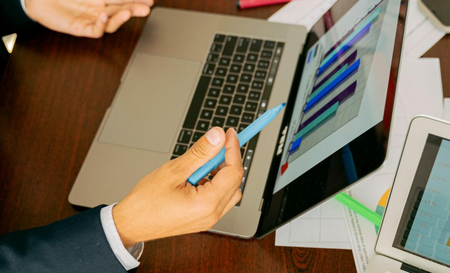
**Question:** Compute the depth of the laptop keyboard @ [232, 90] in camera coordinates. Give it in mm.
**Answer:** It's 1002 millimetres away.

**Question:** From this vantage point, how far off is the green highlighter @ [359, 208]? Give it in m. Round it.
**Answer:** It's 0.86 metres away.

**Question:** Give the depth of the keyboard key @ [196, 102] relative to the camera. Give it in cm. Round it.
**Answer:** Close to 99 centimetres.

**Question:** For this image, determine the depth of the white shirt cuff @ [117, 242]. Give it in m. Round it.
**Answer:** I'd say 0.79 metres.

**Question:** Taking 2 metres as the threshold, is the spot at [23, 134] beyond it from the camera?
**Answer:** nope

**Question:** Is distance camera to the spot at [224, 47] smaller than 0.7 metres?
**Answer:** nope

